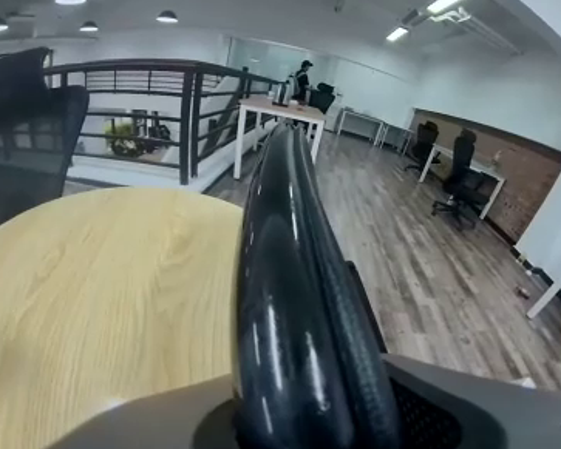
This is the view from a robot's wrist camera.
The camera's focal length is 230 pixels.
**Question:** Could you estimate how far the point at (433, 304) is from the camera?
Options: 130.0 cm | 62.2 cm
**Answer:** 130.0 cm

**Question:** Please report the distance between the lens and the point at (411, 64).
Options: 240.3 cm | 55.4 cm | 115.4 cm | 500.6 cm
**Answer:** 500.6 cm

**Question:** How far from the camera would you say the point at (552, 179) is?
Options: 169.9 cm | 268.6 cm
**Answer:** 169.9 cm

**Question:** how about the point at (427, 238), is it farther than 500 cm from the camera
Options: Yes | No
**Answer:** No

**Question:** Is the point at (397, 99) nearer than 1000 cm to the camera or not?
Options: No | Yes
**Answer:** Yes

